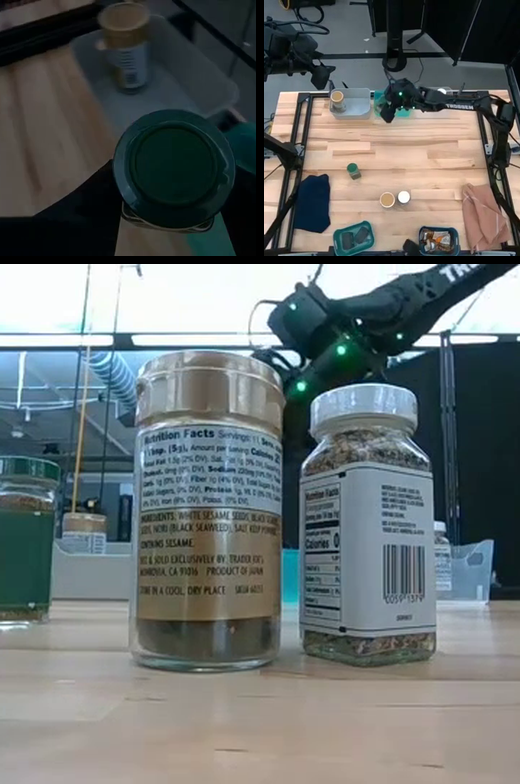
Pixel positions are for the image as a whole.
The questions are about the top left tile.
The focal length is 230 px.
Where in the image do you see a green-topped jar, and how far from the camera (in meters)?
(174, 167), 0.081 meters

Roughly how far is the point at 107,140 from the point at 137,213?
0.803 ft

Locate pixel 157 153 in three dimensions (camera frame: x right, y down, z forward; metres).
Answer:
(0.011, 0.009, 0.084)

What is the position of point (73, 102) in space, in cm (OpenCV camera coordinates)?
(-8.2, -3.9, 36.8)

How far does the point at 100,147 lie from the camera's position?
31.6 cm

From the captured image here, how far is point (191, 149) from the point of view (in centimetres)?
8.3

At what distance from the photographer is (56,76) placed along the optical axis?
0.406m

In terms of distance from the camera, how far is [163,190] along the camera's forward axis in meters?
0.080

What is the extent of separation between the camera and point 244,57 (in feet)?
5.250

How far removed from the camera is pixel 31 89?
0.393m

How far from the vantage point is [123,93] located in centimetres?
36.3

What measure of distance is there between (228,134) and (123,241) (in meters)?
0.160

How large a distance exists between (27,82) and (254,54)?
1.685 m

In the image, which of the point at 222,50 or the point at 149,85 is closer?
the point at 149,85

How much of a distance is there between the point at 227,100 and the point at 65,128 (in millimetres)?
221

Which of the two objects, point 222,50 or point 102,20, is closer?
point 102,20

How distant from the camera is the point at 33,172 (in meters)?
0.307

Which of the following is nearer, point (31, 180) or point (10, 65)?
point (31, 180)
